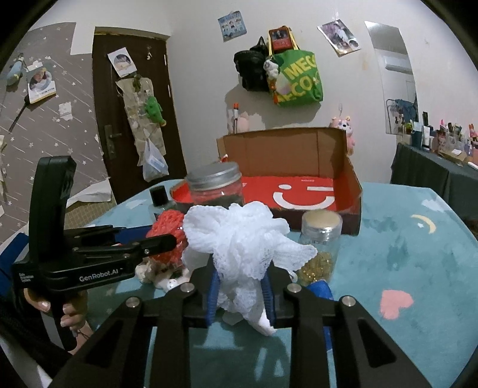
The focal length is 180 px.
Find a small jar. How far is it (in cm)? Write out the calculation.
Position in the image: (214, 185)
Endpoints: (189, 188), (241, 183)
Span in the image = sqrt((241 - 189)**2 + (188 - 183)**2) = 52 px
Actual span ~ 5.3 cm
Depth = focal length * actual span / span in the image = 180 * 5.3 / 52 = 18.3 cm
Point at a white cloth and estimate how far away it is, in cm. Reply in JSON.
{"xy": [243, 237], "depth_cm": 10.7}
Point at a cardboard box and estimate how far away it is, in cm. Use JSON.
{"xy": [311, 156], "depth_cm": 45.5}
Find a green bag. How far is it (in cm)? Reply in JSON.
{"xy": [298, 85], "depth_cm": 87.9}
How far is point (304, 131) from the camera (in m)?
0.432
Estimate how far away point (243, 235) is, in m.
0.108
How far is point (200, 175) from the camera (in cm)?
18.2
